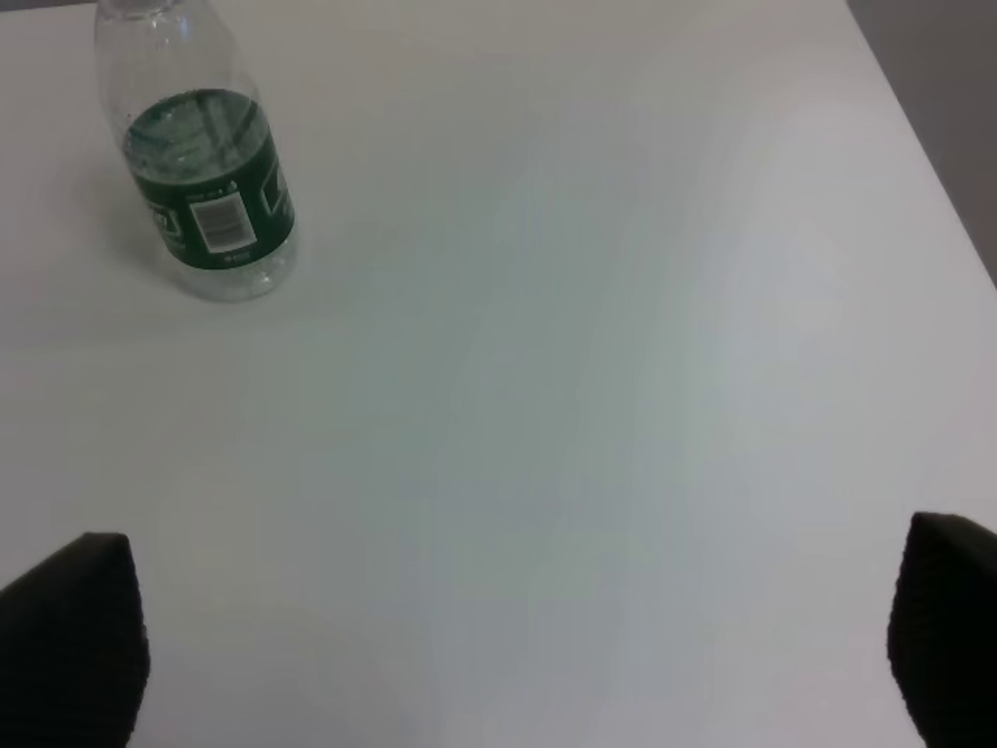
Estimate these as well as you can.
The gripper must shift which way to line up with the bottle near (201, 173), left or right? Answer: left
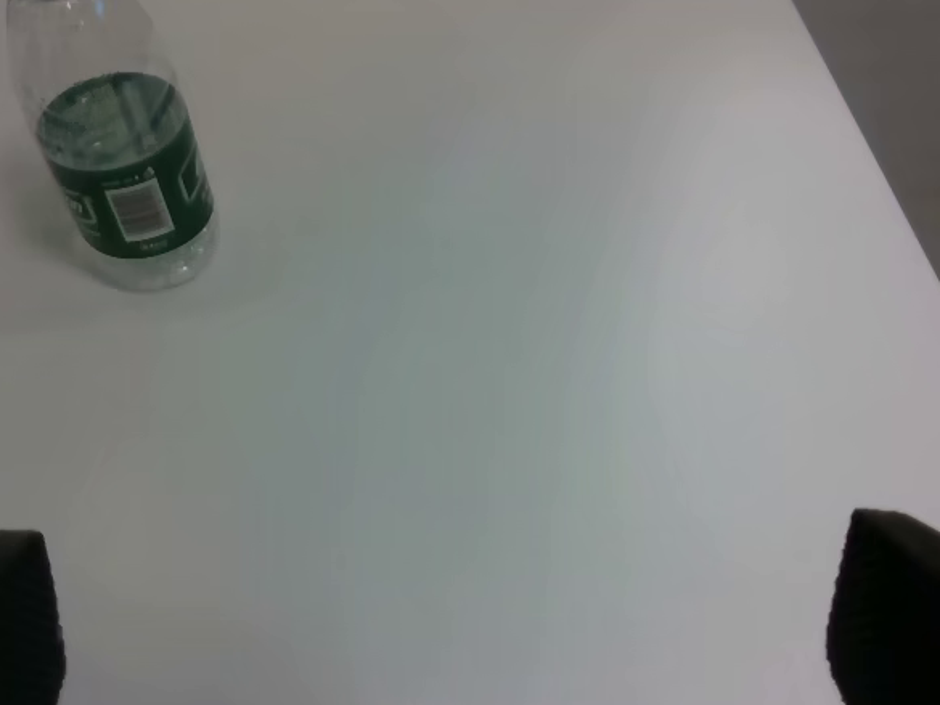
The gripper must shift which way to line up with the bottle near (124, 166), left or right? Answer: left
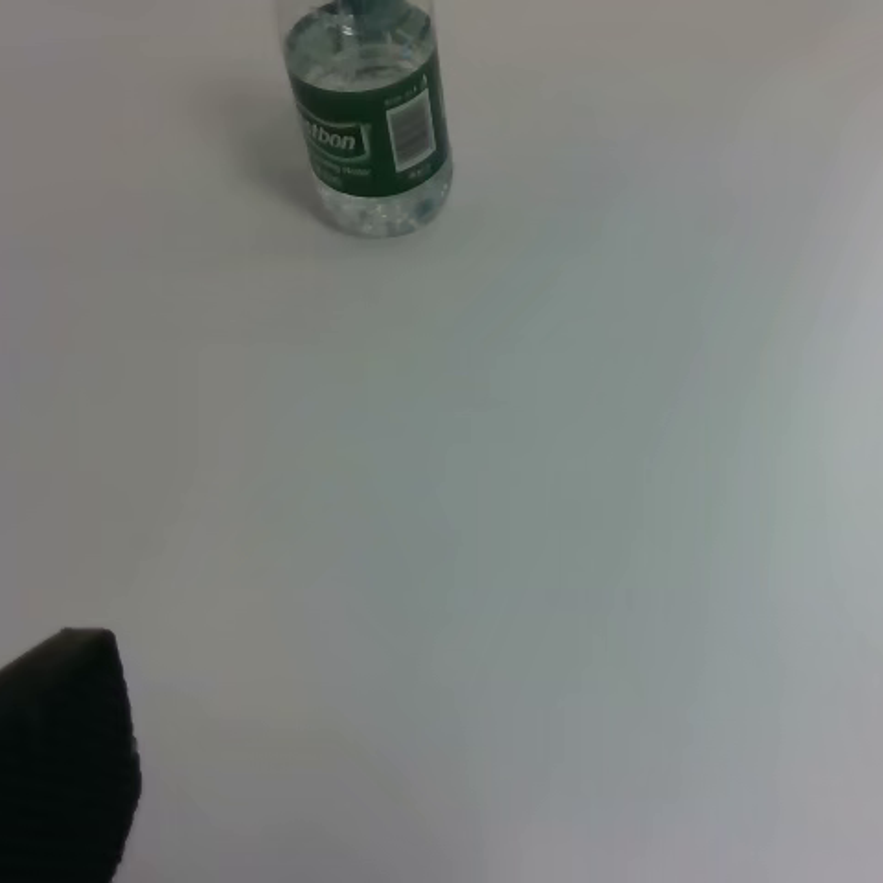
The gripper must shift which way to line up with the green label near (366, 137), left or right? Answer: left
